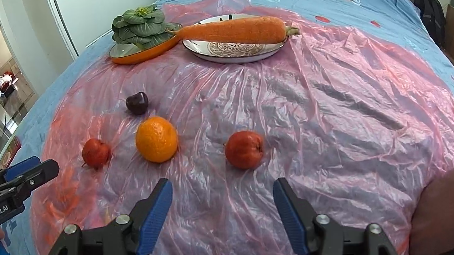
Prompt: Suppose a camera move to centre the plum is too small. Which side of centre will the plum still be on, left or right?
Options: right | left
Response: left

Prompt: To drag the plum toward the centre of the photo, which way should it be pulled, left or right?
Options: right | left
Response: right

